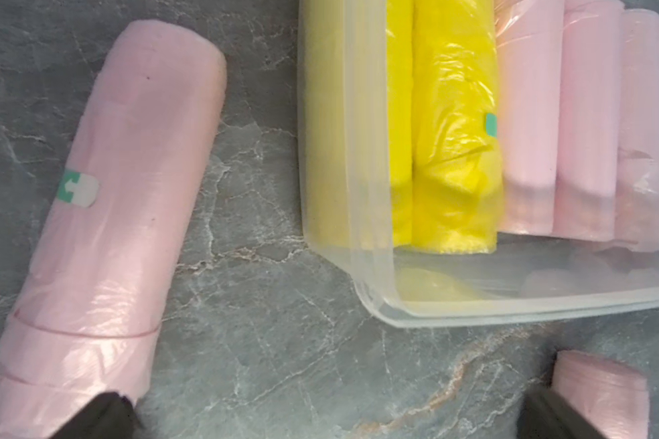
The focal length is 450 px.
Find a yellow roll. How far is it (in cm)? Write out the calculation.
Position in the image: (457, 73)
Opposite edges: (413, 96), (496, 97)
Apparent span = √((496 − 413)² + (97 − 96)²) = 83 px
True span ≈ 4.0 cm
Distance = focal length × true span ÷ apparent span = 450 × 4.0 ÷ 83 = 21.7 cm
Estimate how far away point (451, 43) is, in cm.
21.0
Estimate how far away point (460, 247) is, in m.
0.209
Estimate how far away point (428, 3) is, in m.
0.210
